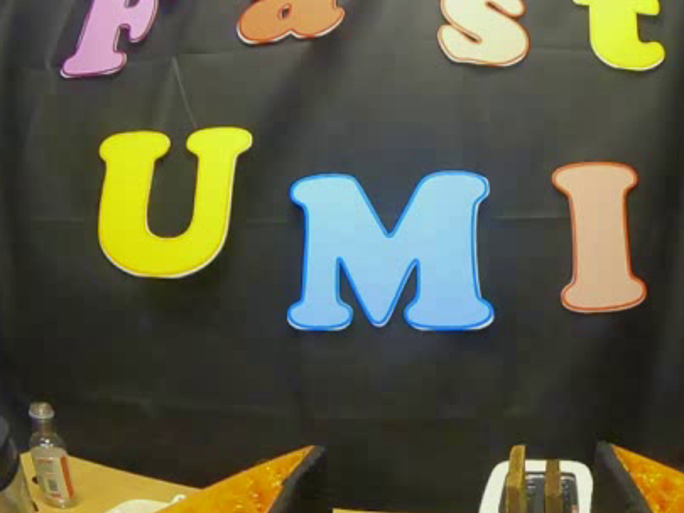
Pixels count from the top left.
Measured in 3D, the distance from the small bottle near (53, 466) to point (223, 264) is 52.1 cm.
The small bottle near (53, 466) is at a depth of 67.6 cm.
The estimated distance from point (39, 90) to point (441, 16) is 97.4 cm.
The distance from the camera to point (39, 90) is 112.2 cm.
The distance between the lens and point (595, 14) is 96.1 cm.
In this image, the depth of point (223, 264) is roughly 99.7 cm.
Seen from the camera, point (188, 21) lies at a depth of 110.2 cm.
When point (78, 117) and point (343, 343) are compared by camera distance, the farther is point (78, 117).
